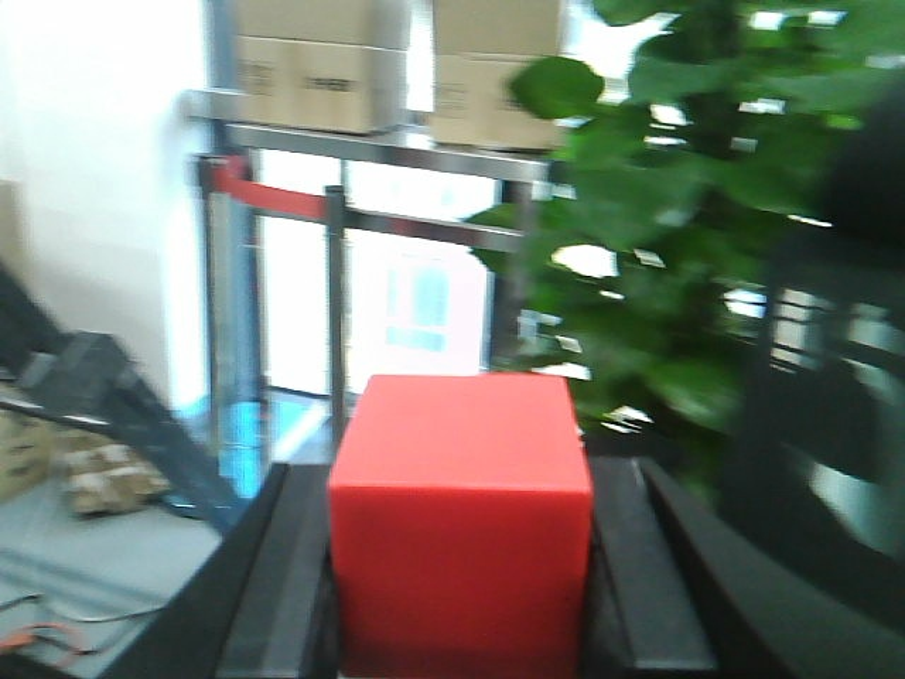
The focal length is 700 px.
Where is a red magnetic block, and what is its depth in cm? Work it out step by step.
Pixel: (460, 481)
Opposite edges: (333, 526), (588, 526)
Size in pixels = 588 - 333 = 255 px
Actual size ~ 3.2 cm
Distance = focal length * actual size / size in pixels = 700 * 3.2 / 255 = 8.8 cm
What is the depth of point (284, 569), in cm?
8.7
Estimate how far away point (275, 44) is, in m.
1.27
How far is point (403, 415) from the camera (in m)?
0.10
